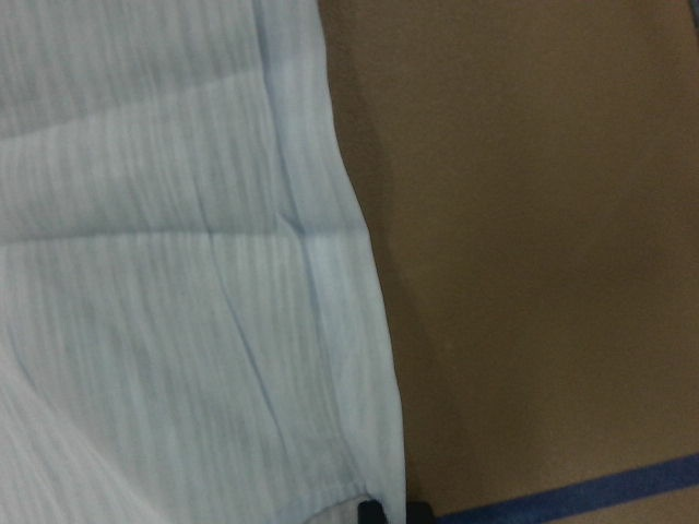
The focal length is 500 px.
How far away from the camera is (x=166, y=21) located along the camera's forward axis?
0.134m

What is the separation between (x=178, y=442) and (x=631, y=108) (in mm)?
159

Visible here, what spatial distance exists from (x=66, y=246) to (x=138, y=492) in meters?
0.075

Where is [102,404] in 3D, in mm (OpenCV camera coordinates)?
(-72, 42, 145)

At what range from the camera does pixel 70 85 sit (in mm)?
136

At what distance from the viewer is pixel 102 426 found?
0.146m

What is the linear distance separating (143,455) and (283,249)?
0.073m

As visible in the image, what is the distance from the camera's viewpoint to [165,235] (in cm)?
14.0

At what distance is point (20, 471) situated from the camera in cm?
15.0

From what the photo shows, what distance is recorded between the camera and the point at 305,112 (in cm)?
13.5

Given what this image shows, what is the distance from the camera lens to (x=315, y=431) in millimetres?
148

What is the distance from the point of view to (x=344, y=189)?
5.40 inches

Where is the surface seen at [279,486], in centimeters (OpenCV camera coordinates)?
(-2.1, 6.7, 14.9)

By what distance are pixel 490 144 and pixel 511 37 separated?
29 millimetres

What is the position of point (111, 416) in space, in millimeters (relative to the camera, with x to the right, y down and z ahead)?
(-69, 45, 146)

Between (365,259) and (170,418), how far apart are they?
0.239 feet

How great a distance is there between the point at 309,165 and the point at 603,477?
0.126 meters

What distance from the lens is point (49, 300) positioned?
0.467 ft
